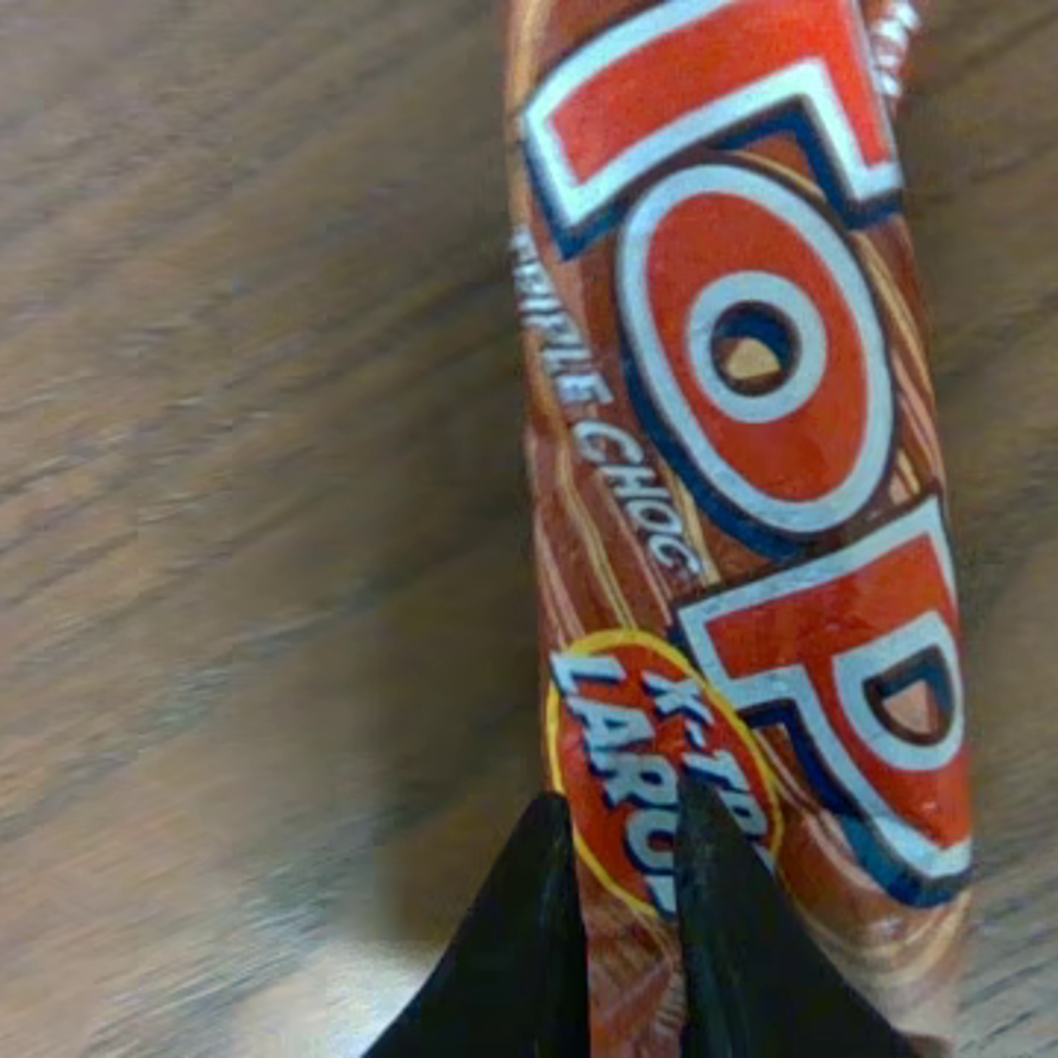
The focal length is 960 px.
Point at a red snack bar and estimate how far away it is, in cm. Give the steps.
Location: (736, 454)
Edge pixels: (537, 532), (941, 506)
Size in the image = √((941 - 537)² + (532 - 506)²) = 405 px
Real size ≈ 3.5 cm
Depth = focal length × real size / size in the image = 960 × 3.5 / 405 = 8.3 cm
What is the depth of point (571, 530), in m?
0.084
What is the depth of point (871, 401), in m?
0.081
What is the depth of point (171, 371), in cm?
11.4
